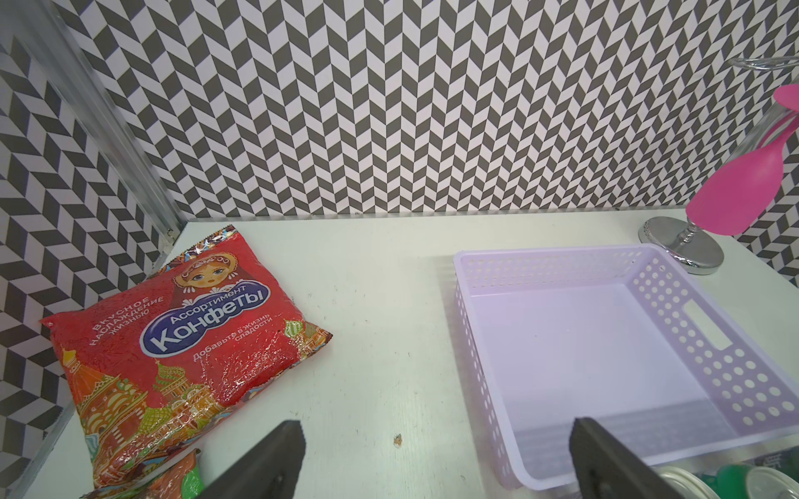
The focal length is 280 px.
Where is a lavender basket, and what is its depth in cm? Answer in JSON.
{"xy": [597, 333], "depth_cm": 42.2}
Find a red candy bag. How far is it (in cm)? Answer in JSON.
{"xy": [179, 347], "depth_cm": 30.7}
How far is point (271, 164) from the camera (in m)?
0.479
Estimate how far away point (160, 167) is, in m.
0.449
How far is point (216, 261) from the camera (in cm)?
40.1
